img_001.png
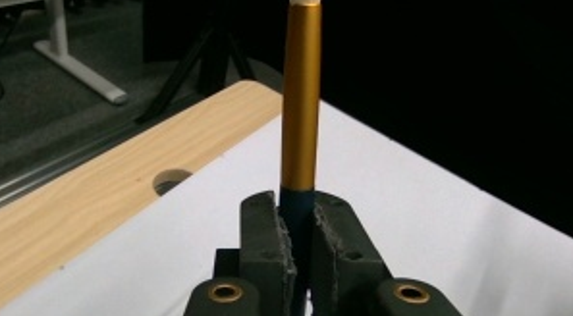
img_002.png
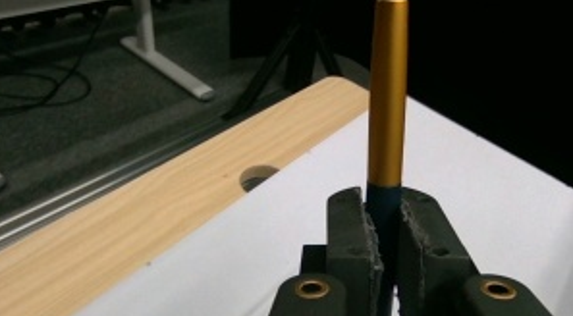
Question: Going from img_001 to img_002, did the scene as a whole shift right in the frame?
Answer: yes

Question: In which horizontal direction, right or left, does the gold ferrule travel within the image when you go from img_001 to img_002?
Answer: right

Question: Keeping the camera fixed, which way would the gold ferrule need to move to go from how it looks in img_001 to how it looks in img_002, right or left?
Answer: right

